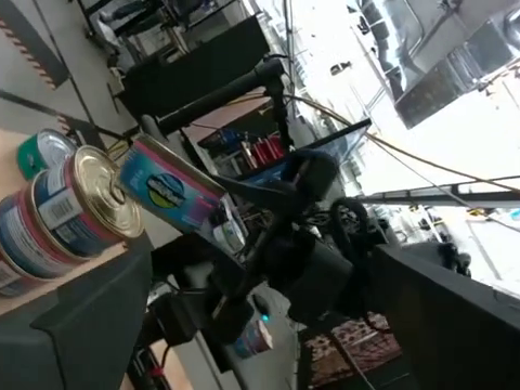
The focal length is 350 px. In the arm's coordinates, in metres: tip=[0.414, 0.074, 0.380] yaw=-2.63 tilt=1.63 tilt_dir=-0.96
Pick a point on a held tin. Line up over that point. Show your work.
Held tin: pixel (169, 189)
Spot straight below the gripper: left of the image
Offset right in the image ≈ -0.020 m (as if seen from straight overhead; perspective puts the point's pixel right of the landing spot)
Offset up in the image ≈ 0.153 m
Image right, in the arm's axes = (cos(yaw), sin(yaw)) = (cos(-2.63), sin(-2.63)) = (-0.872, -0.490)
Image up, in the arm's axes = (-sin(yaw), cos(yaw)) = (0.490, -0.872)
Move = offset right · image right + offset up · image up = -0.020 · (-0.872, -0.490) + 0.153 · (0.490, -0.872) = (0.092, -0.124) m
Goal = tip + move = (0.414, 0.074) + (0.092, -0.124) = (0.506, -0.050) m
Length of the move = √(0.092² + (-0.124)²) = 0.154 m
Lined up before moving (within 0.02 m)? 0.154 ≥ 0.02, so no
